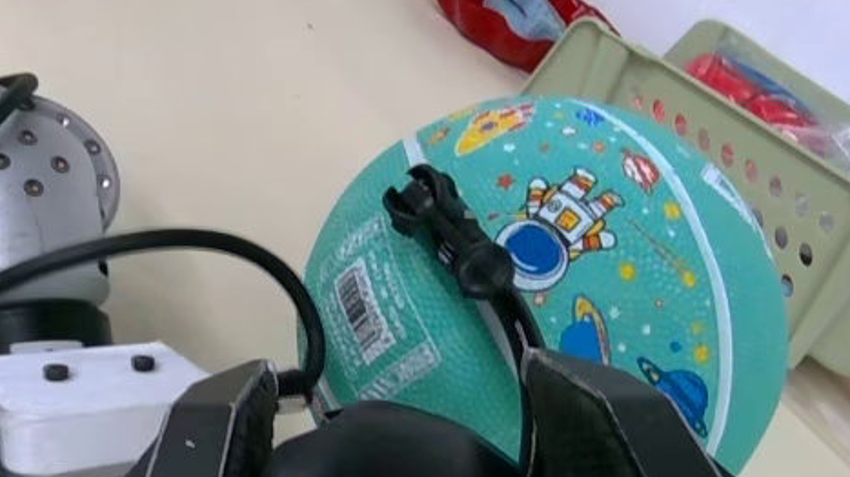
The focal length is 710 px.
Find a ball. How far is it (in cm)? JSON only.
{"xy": [647, 277], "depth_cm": 17.7}
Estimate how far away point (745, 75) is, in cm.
60.4
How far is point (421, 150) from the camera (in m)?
0.215
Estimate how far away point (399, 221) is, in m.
0.176
